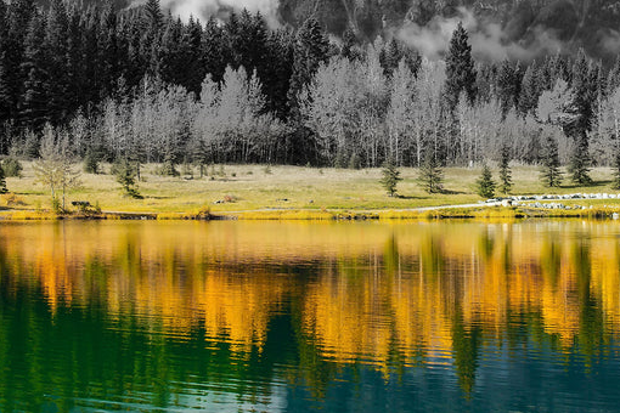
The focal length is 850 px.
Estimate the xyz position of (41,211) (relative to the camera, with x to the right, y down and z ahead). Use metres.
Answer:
(-24.65, 0.47, 83.81)

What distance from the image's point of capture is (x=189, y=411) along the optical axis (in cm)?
1734

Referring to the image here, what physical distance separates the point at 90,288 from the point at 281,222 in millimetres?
42005

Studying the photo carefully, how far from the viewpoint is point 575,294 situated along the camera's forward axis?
31.2 metres

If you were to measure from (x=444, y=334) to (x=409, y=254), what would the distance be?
2273 cm

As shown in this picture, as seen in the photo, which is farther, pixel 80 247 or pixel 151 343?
pixel 80 247

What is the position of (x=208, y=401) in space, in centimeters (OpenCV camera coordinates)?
(-202, 398, 1798)

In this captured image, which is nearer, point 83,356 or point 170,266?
point 83,356

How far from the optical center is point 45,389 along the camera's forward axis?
19.4 m

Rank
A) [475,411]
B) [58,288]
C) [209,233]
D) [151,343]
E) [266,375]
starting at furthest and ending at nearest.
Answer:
[209,233] → [58,288] → [151,343] → [266,375] → [475,411]

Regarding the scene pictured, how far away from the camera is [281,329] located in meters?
25.5

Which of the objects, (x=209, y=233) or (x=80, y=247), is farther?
(x=209, y=233)

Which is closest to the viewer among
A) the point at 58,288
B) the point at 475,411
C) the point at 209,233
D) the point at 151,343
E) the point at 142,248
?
the point at 475,411

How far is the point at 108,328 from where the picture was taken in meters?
26.1

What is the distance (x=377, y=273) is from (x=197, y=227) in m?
34.0

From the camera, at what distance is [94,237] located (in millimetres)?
60500

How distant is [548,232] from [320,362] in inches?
1796

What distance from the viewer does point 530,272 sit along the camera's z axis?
3806 centimetres

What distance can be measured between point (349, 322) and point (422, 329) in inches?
99.8

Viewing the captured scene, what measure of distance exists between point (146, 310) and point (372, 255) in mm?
19019

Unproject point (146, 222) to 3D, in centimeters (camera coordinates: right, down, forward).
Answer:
(-1394, 141, 7671)

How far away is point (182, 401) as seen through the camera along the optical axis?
59.2 ft

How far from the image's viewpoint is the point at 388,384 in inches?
738
